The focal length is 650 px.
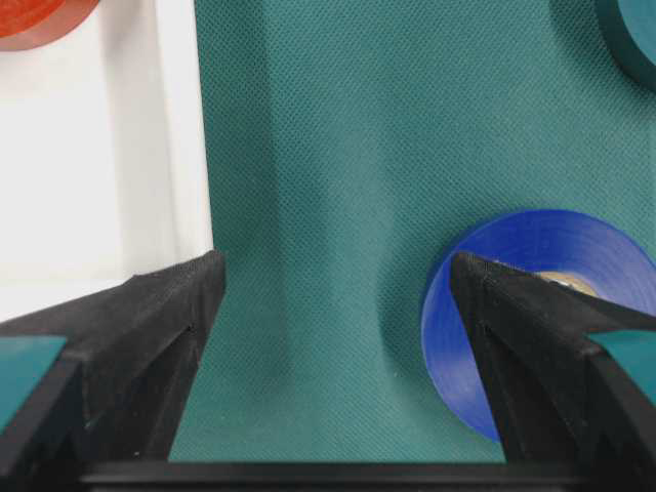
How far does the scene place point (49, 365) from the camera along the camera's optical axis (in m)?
0.093

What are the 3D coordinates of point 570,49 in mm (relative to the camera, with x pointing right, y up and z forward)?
(80, 61, 206)

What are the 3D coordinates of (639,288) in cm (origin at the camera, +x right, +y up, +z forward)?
(9.4, -1.4, 19.1)

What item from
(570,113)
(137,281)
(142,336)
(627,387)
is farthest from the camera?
(570,113)

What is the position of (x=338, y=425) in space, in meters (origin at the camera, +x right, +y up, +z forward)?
(0.007, -0.062, 0.220)

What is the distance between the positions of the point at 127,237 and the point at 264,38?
81 millimetres

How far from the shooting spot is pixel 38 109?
0.220 metres

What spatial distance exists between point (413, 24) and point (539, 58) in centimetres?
4.2

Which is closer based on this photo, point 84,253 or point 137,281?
point 137,281

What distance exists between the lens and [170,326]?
0.423 feet

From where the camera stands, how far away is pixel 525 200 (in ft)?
0.689

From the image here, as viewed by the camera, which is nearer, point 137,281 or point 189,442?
point 137,281

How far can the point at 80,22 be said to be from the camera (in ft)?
0.702

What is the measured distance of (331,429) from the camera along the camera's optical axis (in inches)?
8.66

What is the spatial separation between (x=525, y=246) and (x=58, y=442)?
14.4cm

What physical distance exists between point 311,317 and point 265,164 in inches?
2.08

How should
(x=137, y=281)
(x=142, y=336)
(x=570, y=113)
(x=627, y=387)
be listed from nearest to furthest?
(x=627, y=387), (x=142, y=336), (x=137, y=281), (x=570, y=113)

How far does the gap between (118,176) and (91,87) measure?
0.102 feet

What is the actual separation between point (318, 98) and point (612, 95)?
0.093 m

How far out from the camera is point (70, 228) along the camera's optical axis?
0.222m

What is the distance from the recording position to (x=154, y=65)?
0.215 meters

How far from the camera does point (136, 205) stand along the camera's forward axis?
0.219 metres
